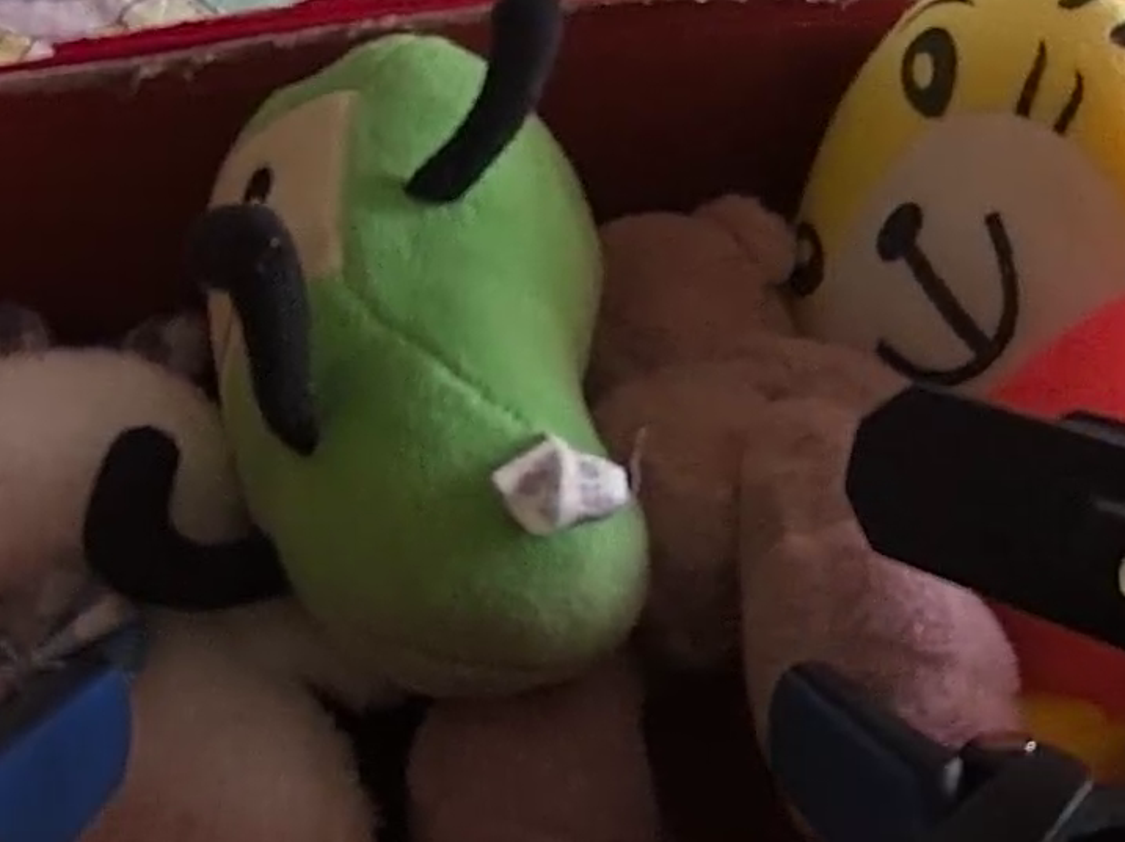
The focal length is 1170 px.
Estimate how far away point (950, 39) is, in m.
0.220
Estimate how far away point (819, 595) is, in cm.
16.2
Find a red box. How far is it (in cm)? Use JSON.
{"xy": [50, 188], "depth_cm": 24.3}
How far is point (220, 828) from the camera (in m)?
0.170
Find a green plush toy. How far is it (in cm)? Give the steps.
Pixel: (399, 239)
Opposite edges: (222, 384), (593, 324)
Apparent size = sqrt((593 - 222)^2 + (384 - 324)^2) = 376 px
Real size: about 6.2 cm
Depth = focal length * real size / apparent size = 1170 * 6.2 / 376 = 19.3 cm
